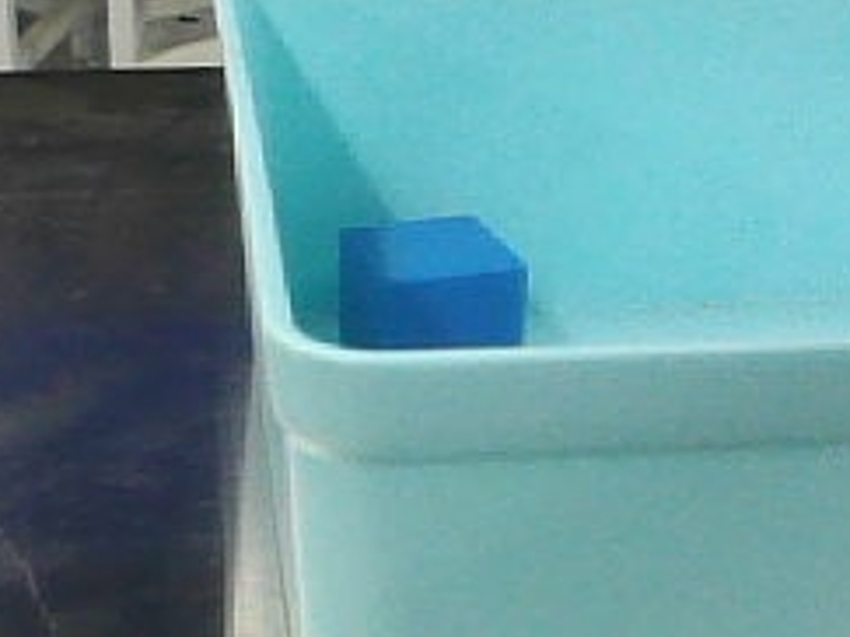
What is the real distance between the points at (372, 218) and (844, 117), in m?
0.124
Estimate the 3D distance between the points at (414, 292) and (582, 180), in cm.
7.7
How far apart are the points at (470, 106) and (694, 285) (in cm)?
7.8
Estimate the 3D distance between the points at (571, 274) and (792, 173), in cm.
6.2
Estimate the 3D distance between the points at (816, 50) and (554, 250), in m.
0.083
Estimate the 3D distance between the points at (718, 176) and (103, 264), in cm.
31.6
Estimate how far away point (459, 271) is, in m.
0.393
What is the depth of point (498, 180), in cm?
44.2
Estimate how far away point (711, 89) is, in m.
0.437
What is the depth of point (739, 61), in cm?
43.5
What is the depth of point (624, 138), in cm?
44.0
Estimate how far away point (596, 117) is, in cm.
43.8
